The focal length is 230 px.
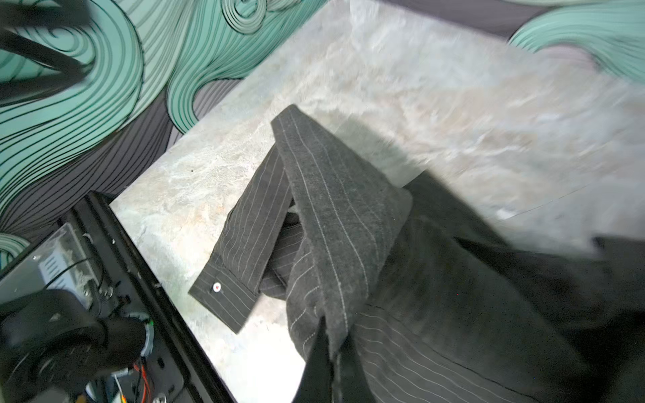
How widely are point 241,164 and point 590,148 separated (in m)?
0.56

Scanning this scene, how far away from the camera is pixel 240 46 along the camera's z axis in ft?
1.74

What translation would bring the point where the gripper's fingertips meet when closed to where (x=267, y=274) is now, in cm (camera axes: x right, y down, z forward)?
(-8.2, 4.6, 20.9)

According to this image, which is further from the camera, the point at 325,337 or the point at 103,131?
the point at 103,131

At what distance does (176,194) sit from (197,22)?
322 mm

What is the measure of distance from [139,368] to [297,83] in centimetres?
51.3

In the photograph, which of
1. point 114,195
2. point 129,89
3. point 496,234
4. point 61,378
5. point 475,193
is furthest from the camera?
point 114,195

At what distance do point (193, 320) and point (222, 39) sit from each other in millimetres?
522

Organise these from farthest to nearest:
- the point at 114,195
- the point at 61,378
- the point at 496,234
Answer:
the point at 114,195 > the point at 496,234 > the point at 61,378

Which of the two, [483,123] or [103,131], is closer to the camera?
[483,123]

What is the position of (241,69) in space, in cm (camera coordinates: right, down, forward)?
(-21.7, -29.9, 56.0)

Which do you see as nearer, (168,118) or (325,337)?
(325,337)

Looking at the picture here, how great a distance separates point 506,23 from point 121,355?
0.79 meters

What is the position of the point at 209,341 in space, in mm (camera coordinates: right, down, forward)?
(-167, 186, 313)

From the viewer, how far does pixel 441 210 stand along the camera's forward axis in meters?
0.32

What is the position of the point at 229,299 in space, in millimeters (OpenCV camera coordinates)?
(-144, 136, 325)

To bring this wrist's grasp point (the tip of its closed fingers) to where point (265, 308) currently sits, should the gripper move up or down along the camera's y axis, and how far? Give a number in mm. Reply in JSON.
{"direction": "down", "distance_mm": 95}

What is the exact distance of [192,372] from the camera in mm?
299

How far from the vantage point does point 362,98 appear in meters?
0.44

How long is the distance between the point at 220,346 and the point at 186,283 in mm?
107

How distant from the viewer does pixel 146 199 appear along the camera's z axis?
427 millimetres

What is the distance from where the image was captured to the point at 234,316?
317 millimetres

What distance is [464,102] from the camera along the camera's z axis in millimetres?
399

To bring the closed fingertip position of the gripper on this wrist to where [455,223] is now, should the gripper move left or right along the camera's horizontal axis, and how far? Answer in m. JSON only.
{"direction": "right", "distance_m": 0.175}

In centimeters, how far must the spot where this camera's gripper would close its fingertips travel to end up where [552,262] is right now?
31.0

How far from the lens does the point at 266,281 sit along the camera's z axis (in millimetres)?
303

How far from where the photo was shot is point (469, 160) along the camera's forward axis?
0.36 meters
